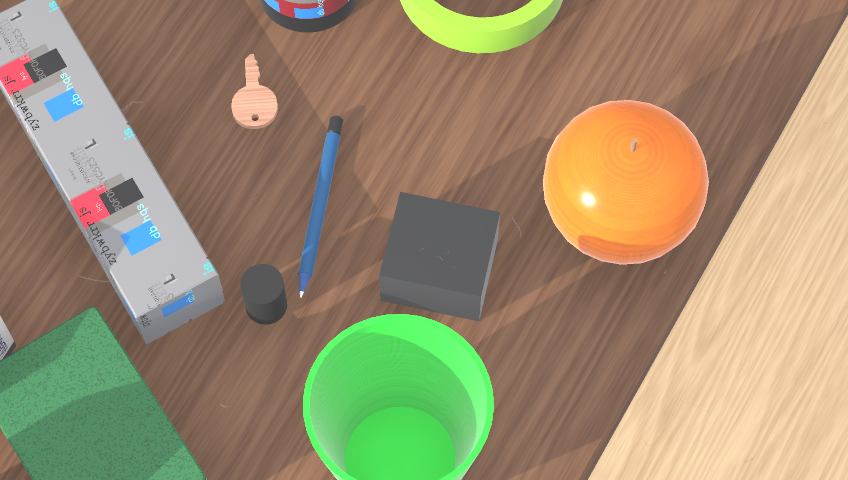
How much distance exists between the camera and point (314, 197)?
1.044 m

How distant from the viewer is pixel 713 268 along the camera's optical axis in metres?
2.016

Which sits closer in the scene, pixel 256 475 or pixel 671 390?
pixel 256 475

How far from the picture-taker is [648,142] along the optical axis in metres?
0.979

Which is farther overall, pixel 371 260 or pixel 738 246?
pixel 738 246

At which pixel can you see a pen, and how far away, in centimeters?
[319, 202], 104.1 centimeters

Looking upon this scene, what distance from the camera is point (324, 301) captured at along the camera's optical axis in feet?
3.371

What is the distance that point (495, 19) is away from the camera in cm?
106.4

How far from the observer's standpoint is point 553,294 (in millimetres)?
1029

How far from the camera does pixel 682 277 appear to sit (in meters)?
1.033

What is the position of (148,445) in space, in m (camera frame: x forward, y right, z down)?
(0.958, -0.131, 0.098)

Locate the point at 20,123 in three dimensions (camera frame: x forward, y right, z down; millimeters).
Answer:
(1061, -213, -61)

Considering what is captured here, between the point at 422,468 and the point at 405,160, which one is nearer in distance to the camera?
the point at 422,468

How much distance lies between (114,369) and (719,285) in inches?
44.40

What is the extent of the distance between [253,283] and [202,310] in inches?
1.45

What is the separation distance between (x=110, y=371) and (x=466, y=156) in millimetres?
222

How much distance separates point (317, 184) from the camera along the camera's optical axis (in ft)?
3.433

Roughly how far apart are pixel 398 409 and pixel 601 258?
12.6 centimetres

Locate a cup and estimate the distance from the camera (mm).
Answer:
(398, 401), 996 mm
